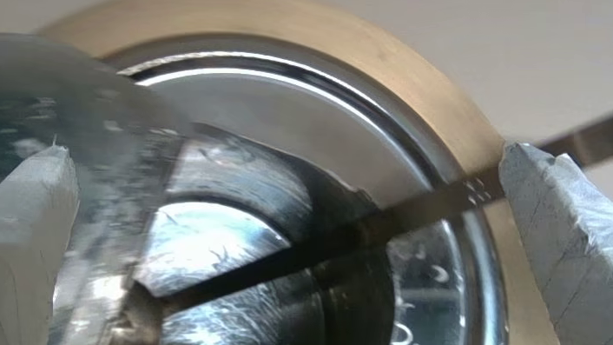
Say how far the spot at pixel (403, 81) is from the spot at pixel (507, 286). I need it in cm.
11.3cm
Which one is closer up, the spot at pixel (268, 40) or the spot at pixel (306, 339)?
the spot at pixel (306, 339)
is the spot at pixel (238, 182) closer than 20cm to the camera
no
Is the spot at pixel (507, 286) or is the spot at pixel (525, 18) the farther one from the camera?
the spot at pixel (525, 18)
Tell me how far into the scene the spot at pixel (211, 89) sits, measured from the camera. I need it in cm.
27.6cm
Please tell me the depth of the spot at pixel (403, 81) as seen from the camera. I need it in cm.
30.2cm
